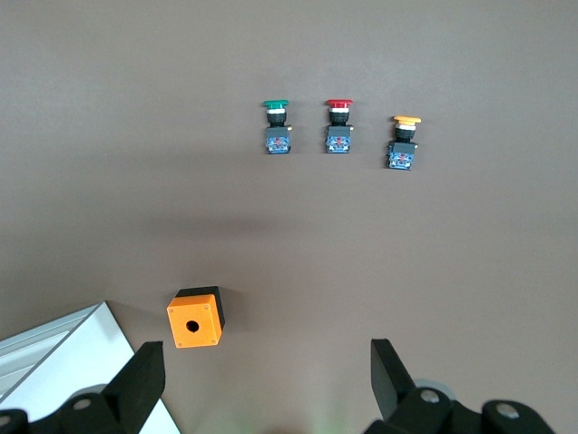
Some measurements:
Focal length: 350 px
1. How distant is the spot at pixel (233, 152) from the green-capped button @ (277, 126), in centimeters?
8.4 cm
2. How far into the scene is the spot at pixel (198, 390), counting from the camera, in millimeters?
680 mm
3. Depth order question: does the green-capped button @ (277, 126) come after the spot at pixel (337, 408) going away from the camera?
no
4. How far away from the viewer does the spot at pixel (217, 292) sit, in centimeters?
61.4 cm
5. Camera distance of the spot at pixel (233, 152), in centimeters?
55.7 cm
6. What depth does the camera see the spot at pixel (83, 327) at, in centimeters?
55.4 cm
